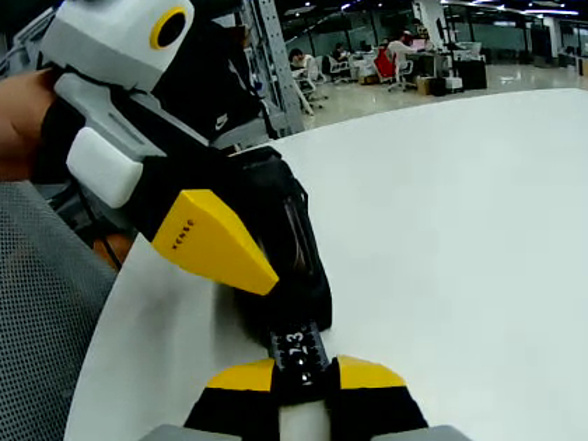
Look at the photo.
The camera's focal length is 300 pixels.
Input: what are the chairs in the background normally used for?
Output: Sitting on
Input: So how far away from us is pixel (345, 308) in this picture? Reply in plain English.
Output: Pixel (345, 308) has a depth from the camera of 6.1 inches.
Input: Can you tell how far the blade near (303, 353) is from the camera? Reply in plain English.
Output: Relative to the camera, the blade near (303, 353) sits at a depth of 4.7 inches.
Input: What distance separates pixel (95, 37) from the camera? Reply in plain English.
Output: From the viewpoint of this photo, pixel (95, 37) is 3.5 inches away.
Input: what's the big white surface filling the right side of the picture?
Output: A white tabletop
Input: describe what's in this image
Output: A hand-held white, black and yellow gripper reaches in from the left over a white table, next to a black object with a number-marked strip near this camera's yellow-and-black jaws, with people at desks in an office behind.
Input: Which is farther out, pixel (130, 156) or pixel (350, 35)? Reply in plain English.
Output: Between pixel (350, 35) and pixel (130, 156), the one that lies farther from the camera is pixel (350, 35).
